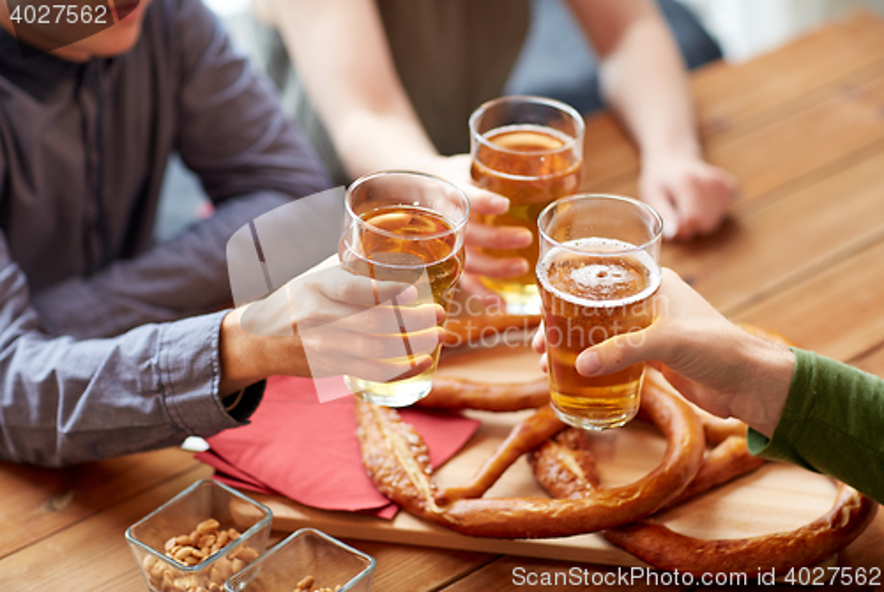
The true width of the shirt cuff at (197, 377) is 6.8 cm.
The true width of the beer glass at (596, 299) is 6.9 cm.
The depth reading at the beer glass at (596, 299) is 76.8 cm.
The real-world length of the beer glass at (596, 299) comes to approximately 14.4 cm.
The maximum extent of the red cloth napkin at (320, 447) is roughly 19.5 cm.
